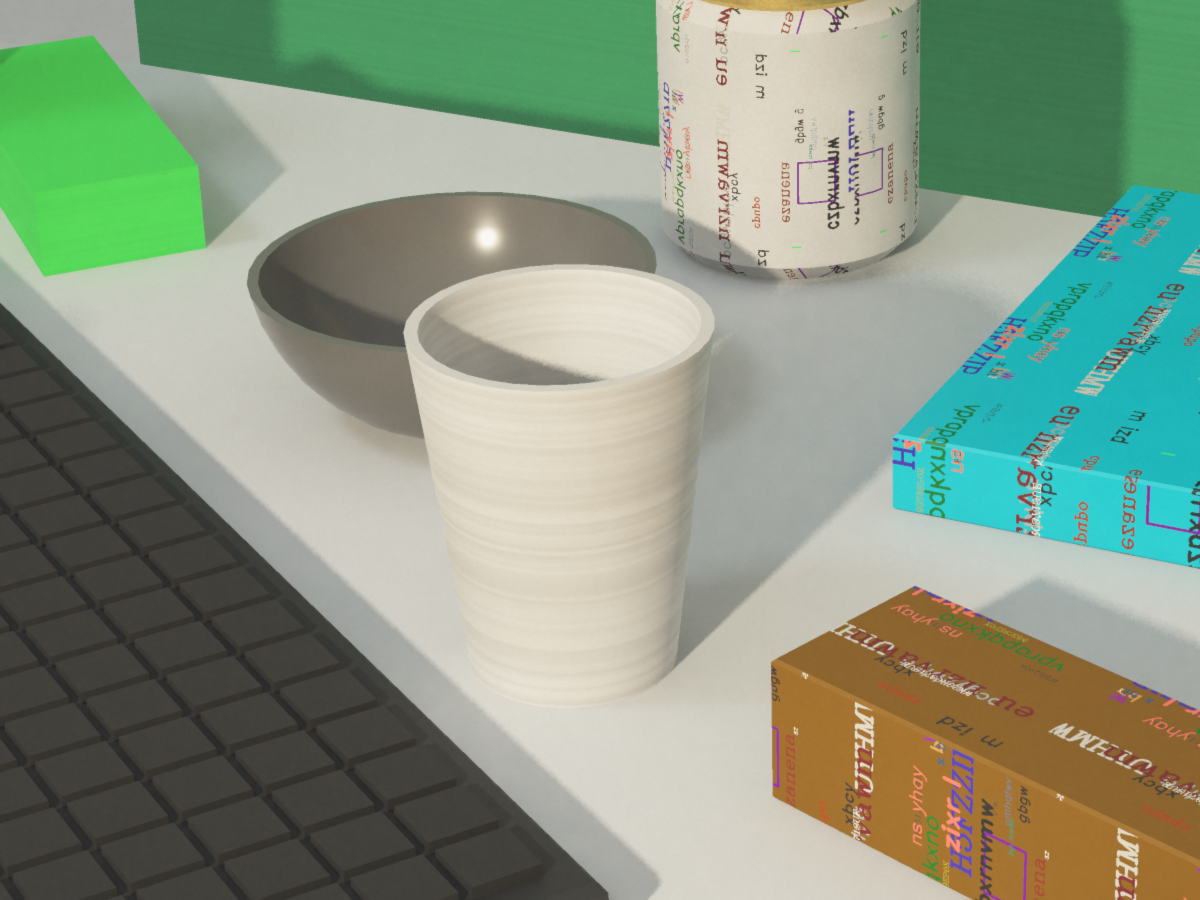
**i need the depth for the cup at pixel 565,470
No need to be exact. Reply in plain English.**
In this image, the depth of the cup at pixel 565,470 is roughly 690 mm.

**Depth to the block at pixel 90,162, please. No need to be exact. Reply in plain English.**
The scene depth at the block at pixel 90,162 is 972 mm.

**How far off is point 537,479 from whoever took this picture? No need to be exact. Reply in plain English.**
The photo places point 537,479 at a depth of 692 mm.

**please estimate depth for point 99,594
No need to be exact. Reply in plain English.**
The photo places point 99,594 at a depth of 746 mm.

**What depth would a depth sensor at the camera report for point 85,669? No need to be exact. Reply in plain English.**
In camera coordinates, point 85,669 has a depth of 715 mm.

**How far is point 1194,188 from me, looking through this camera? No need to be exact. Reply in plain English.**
Seen from the camera, point 1194,188 lies at a depth of 1162 mm.

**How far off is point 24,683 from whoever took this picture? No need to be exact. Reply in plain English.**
The photo places point 24,683 at a depth of 710 mm.

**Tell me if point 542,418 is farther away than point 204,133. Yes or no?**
no

